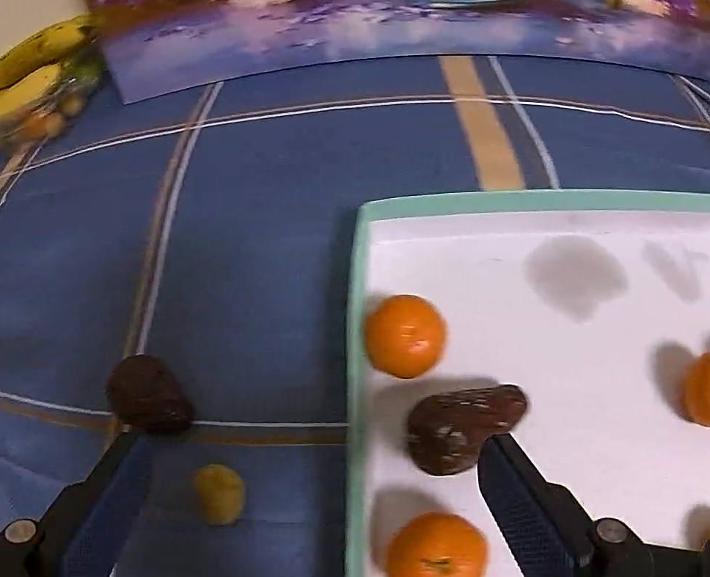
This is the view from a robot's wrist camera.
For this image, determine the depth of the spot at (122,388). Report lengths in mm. 187 mm
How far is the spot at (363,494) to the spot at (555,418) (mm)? 92 mm
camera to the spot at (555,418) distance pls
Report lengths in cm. 18.2 cm
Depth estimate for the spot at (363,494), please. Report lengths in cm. 15.9 cm
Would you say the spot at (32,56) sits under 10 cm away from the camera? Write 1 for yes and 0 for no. 0
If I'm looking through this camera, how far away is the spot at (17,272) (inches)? 10.5 in
